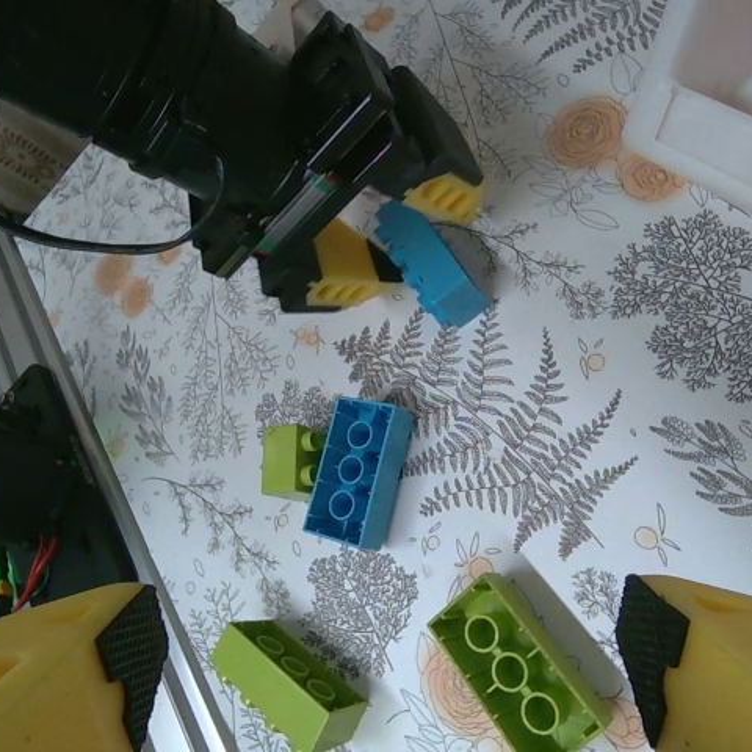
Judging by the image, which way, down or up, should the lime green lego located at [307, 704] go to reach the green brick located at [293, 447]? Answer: Up
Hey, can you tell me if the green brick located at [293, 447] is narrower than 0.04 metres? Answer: Yes
